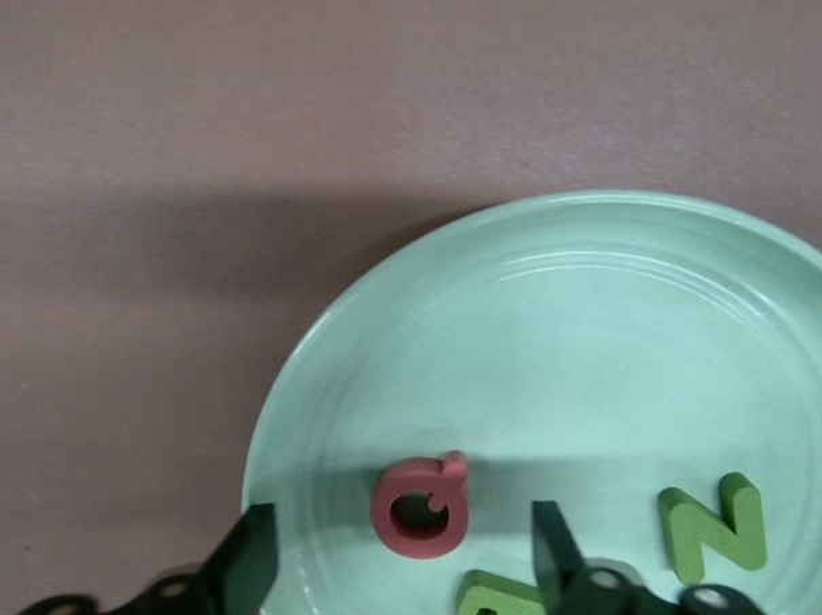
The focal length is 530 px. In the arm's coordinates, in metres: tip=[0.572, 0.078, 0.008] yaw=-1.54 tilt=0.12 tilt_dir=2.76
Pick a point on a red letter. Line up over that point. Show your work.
Red letter: pixel (421, 505)
Going straight down, the gripper lands at: (403, 519)
Offset right in the image: about 0.006 m
Offset up in the image: about 0.002 m
Image right, in the arm's axes = (cos(yaw), sin(yaw)) = (cos(-1.54), sin(-1.54)) = (0.031, -1.000)
Image up, in the arm's axes = (-sin(yaw), cos(yaw)) = (1.000, 0.031)
Move = offset right * image right + offset up * image up = 0.006 * (0.031, -1.000) + 0.002 * (1.000, 0.031) = (0.002, -0.006) m
Target = tip + move = (0.572, 0.078) + (0.002, -0.006) = (0.574, 0.072) m
Length of the move = sqrt(0.002^2 + (-0.006)^2) = 0.006 m
Already lined up (within 0.02 m)? 0.006 < 0.02, so yes
